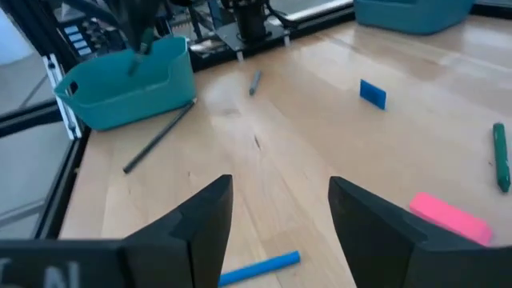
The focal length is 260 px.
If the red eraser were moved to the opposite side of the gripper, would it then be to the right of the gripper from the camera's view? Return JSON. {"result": "no"}
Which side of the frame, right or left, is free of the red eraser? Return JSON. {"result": "left"}
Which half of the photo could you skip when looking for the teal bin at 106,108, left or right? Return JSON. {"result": "right"}
